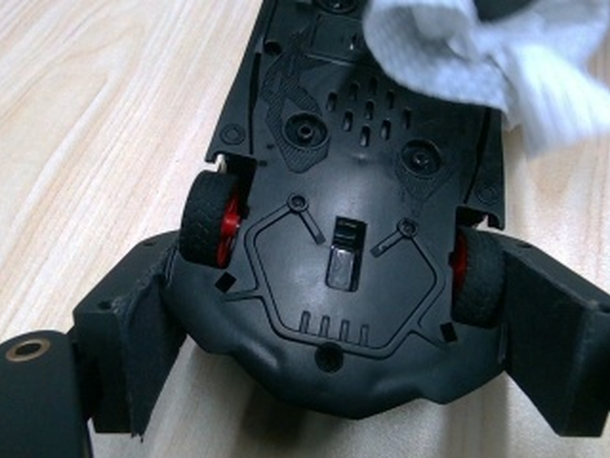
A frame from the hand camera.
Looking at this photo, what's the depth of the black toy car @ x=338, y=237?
About 3.2 inches
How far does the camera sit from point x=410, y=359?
About 2.8 inches
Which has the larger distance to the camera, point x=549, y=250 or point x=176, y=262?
Point x=549, y=250
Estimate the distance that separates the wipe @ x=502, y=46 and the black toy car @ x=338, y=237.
About 2.4 inches
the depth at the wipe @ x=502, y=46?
About 3.8 inches
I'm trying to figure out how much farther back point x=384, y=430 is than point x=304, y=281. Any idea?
About 0.8 inches
